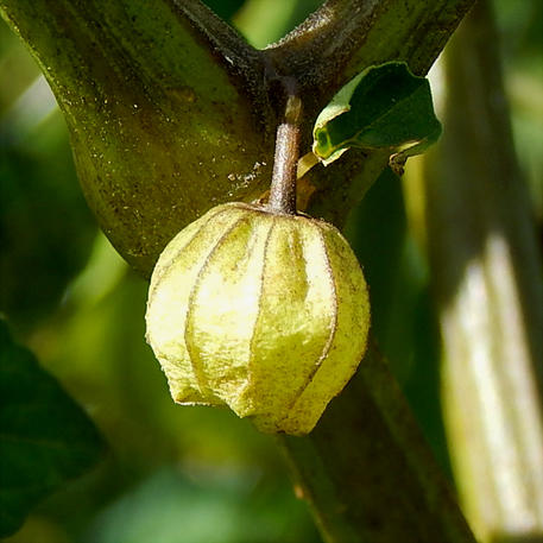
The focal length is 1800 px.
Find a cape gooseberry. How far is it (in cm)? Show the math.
Location: (258, 315)
Edge pixels: (177, 234), (336, 393)
Apparent size = sqrt((336 - 177)^2 + (393 - 234)^2) = 225 px
Real size ≈ 2.4 cm
Distance from the camera = focal length * real size / apparent size = 1800 * 2.4 / 225 = 19.2 cm
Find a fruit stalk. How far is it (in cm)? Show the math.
Location: (286, 156)
Edge pixels: (281, 213), (291, 80)
Apparent size = sqrt((291 - 281)^2 + (213 - 80)^2) = 133 px
Real size ≈ 1.4 cm
Distance from the camera = focal length * real size / apparent size = 1800 * 1.4 / 133 = 18.9 cm
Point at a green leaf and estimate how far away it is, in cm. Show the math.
Location: (378, 115)
Edge pixels: (314, 134), (430, 101)
Apparent size = sqrt((430 - 314)^2 + (134 - 101)^2) = 121 px
Real size ≈ 1.3 cm
Distance from the camera = focal length * real size / apparent size = 1800 * 1.3 / 121 = 19.3 cm
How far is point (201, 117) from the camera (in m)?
0.199
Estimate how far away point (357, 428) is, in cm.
22.5
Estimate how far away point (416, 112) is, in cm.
19.1
